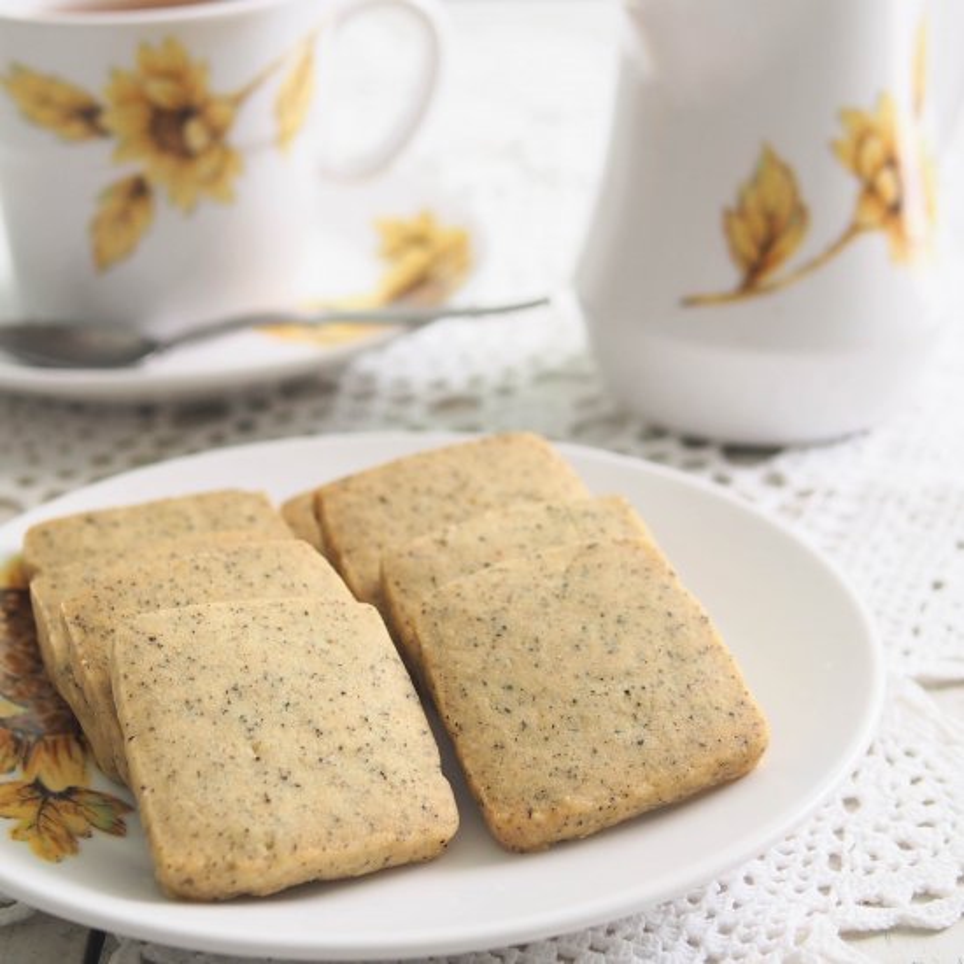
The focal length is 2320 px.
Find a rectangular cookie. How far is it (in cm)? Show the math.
Pixel: (277, 745)
Edges: (113, 668), (453, 833)
Span in pixels = √((453 − 113)² + (833 − 668)²) = 378 px
Physical span ≈ 6.0 cm
Distance = focal length × physical span / span in pixels = 2320 × 6.0 / 378 = 36.8 cm
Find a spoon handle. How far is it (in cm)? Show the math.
Pixel: (347, 318)
Edges: (158, 346), (547, 304)
Span in pixels = √((547 − 158)² + (346 − 304)²) = 391 px
Physical span ≈ 8.6 cm
Distance = focal length × physical span / span in pixels = 2320 × 8.6 / 391 = 51.0 cm
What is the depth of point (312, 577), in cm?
40.5
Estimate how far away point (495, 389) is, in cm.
53.7
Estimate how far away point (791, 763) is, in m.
0.382
